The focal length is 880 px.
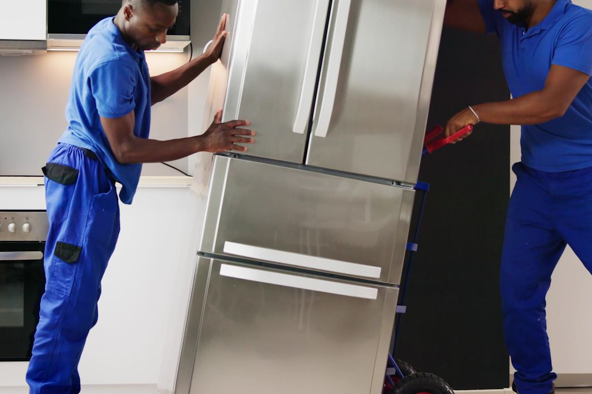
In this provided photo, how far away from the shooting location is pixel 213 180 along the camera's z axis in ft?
8.58

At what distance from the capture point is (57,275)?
261 cm

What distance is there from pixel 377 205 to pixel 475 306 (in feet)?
2.97

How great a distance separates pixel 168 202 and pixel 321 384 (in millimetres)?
1037

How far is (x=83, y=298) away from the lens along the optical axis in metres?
2.62

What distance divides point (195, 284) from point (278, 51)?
0.74 metres

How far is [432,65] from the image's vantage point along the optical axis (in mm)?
2710

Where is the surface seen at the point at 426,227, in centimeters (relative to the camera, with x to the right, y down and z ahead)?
(49, 11, 336)

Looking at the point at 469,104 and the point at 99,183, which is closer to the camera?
the point at 99,183

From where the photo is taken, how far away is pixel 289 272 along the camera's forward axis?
2.66 m

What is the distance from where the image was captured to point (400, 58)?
8.80ft

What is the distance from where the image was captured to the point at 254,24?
2.59 meters

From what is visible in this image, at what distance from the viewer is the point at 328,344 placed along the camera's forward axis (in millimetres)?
2714

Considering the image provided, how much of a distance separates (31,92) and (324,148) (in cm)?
183

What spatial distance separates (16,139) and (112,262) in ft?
3.07

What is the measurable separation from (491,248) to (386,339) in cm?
83

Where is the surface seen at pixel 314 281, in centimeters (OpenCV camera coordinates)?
(5, 26, 268)

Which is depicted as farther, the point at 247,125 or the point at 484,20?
the point at 484,20

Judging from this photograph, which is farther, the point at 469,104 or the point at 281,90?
the point at 469,104

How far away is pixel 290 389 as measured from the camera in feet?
8.88

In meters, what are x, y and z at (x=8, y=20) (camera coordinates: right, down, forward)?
(-1.18, -0.72, 3.53)
